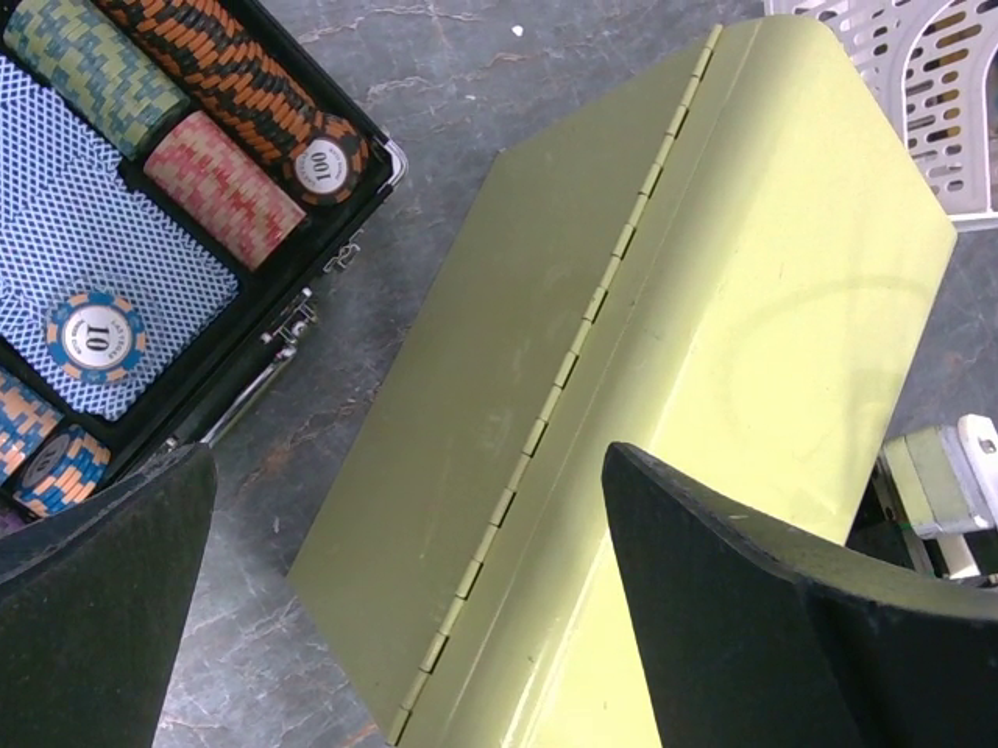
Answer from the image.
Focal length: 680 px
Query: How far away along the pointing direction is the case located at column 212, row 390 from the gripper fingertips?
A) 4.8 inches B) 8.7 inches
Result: A
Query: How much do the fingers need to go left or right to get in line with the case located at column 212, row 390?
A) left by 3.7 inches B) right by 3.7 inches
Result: A
